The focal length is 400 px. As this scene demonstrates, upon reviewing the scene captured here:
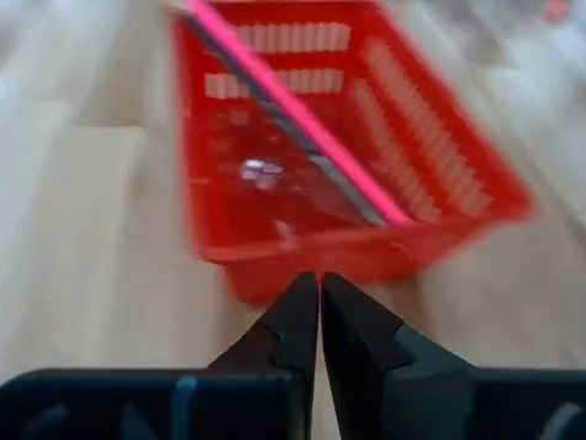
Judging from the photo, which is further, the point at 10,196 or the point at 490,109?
the point at 490,109

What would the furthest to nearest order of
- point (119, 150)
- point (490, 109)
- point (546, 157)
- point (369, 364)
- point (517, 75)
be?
point (517, 75) > point (490, 109) > point (546, 157) > point (119, 150) > point (369, 364)

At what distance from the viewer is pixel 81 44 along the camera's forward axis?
10.23 inches

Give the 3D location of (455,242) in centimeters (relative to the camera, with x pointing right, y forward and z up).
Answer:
(6.2, 15.1, -0.9)

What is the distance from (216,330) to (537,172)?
0.650 feet

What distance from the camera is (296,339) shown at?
67 millimetres

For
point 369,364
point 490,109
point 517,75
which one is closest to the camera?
point 369,364

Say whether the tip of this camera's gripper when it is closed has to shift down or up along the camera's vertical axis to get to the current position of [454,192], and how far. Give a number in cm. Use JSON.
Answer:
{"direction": "up", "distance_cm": 3.1}

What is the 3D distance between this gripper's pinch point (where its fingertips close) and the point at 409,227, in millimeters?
44

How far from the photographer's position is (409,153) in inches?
7.49

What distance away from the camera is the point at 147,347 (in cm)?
14.6

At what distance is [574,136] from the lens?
0.824 feet

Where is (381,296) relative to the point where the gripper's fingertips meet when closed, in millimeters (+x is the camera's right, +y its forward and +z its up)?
(29, 59, -13)

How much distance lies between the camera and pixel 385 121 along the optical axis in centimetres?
20.7

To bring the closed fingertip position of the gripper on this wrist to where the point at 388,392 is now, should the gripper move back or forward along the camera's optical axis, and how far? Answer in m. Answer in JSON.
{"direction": "back", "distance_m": 0.053}

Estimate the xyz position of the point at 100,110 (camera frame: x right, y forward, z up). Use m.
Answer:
(-0.109, 0.222, 0.062)

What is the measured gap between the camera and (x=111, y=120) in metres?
0.218

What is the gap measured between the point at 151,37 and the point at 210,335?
0.723 ft

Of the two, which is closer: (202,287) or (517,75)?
(202,287)

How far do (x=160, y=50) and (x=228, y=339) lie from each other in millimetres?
206

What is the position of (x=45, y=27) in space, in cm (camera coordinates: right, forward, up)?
(-17.0, 26.8, 13.2)

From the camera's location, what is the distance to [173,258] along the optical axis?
170 mm

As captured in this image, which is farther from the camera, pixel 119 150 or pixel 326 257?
pixel 119 150

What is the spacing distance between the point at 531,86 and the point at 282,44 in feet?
0.614

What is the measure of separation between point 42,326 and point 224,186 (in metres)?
0.097

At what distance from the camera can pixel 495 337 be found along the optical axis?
16.3cm

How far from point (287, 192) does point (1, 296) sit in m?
0.128
